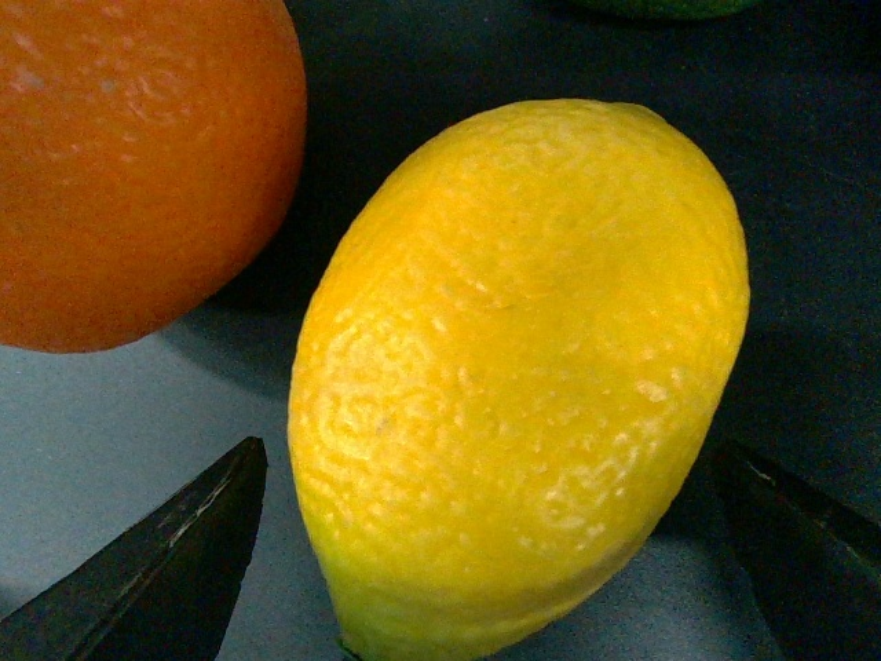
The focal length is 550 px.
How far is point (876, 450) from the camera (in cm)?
11.2
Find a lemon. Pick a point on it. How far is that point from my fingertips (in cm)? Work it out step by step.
Where the fingertips would meet: at (483, 460), depth ≈ 10.0 cm
Lemon: at (521, 336), depth ≈ 6.5 cm
Ahead = object depth - fingertip depth = 6.5 - 10.0 = -3.5 cm
Right of the fingertips ≈ 0.2 cm
Down from the fingertips ≈ -2.3 cm
Straight-line distance = √(ahead² + right² + down²) = √((-3.5)² + 0.2² + (-2.3)²) = 4.2 cm
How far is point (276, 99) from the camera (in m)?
0.094
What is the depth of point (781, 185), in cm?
12.3
